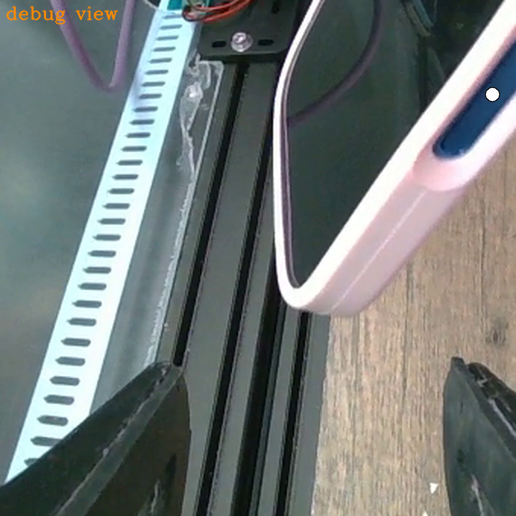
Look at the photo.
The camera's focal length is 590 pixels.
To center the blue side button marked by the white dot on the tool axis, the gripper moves 2.0 centimetres right and 5.2 centimetres up.
